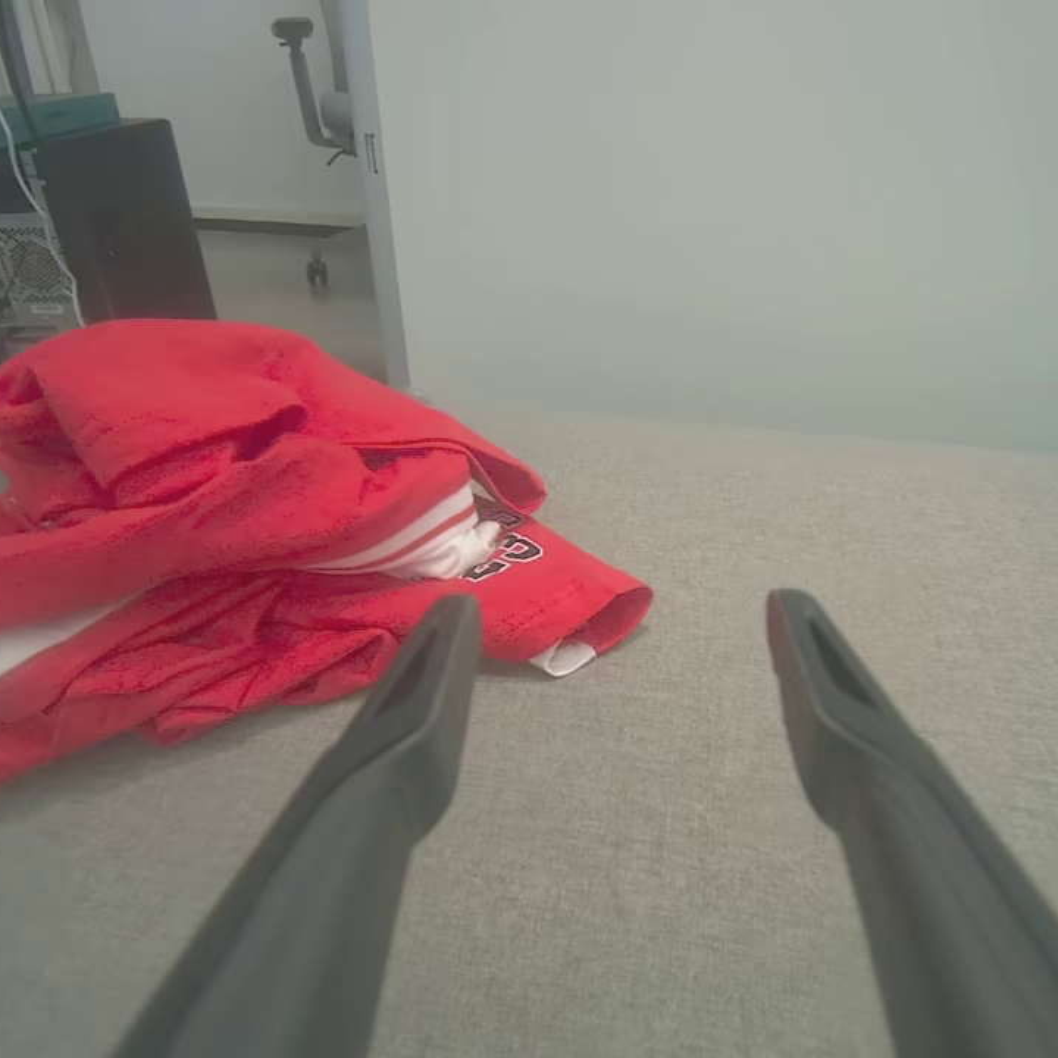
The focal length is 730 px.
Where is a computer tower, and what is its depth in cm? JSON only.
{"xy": [78, 222], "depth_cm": 118.3}
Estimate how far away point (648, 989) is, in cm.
19.3
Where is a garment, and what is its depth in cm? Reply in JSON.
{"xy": [197, 542], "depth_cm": 21.6}
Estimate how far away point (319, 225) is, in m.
2.84
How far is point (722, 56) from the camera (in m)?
0.63
